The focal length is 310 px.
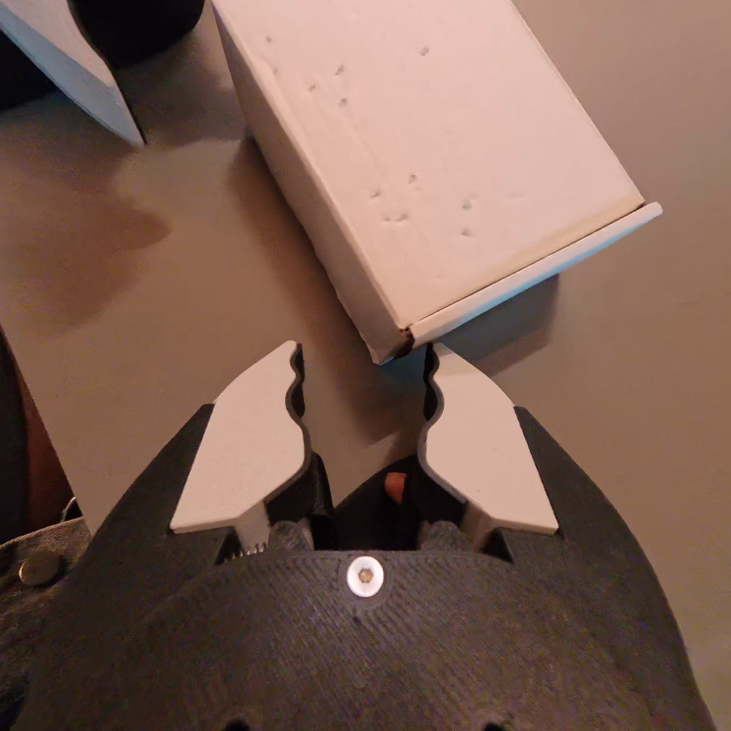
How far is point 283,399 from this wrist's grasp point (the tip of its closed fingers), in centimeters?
6.0

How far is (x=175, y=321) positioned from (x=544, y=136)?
17.8cm

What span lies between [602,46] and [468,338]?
0.194 metres

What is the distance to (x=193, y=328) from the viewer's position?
15.5 cm

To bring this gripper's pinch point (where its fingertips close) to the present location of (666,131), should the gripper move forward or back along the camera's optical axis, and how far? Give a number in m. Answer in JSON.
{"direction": "forward", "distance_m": 0.029}

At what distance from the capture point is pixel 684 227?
0.167 meters

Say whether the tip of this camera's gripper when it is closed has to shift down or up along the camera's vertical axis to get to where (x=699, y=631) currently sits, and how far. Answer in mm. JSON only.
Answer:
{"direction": "down", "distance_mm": 132}

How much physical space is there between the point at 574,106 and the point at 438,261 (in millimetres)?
81

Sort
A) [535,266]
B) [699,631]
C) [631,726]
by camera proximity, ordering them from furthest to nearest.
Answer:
[699,631] > [535,266] > [631,726]

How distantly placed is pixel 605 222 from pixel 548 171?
0.089ft

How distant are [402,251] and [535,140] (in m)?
0.066

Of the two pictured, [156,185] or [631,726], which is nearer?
[631,726]

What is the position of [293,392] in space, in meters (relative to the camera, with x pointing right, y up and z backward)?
(-0.023, -0.009, -0.098)

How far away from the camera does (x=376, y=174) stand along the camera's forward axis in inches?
4.28

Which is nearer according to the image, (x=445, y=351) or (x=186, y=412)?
(x=445, y=351)

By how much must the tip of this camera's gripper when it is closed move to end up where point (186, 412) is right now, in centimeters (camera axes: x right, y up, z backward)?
(-8.7, -3.1, -0.5)

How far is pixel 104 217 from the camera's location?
0.528ft

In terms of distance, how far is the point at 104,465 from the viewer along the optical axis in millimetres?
146

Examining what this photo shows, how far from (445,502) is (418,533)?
0.074 metres

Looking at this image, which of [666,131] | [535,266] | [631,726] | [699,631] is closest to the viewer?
[631,726]

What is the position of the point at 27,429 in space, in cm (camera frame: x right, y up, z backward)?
(-18.9, -3.6, -17.2)

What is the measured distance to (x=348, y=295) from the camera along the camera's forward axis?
0.138 meters

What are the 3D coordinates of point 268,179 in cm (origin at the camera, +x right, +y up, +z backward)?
(-5.2, 10.1, -16.6)

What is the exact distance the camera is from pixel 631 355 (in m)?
0.158

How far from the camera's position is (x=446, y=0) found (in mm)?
117

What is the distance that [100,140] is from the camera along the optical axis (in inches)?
6.53

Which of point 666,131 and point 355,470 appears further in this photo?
point 666,131
